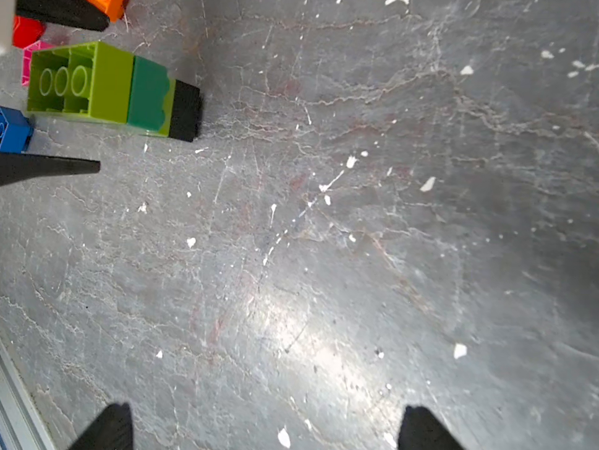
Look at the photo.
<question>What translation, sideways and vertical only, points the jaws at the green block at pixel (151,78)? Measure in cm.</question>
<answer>6.4 left / 3.8 up</answer>
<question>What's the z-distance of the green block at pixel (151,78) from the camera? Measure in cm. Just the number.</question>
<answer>21.4</answer>
